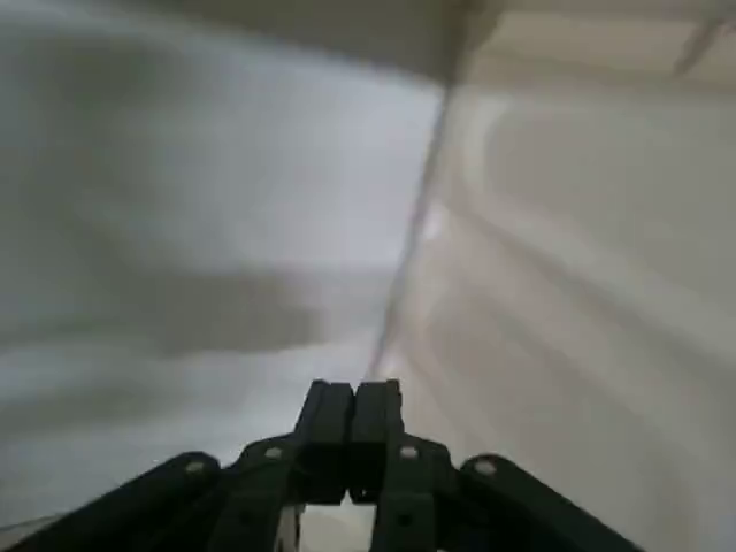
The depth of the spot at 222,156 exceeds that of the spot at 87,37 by three centimetres.
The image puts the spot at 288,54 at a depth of fourteen centimetres.
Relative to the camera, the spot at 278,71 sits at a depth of fourteen centimetres.
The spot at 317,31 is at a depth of fourteen centimetres.
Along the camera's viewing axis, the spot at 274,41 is fourteen centimetres out.
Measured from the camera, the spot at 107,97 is thirteen centimetres away.
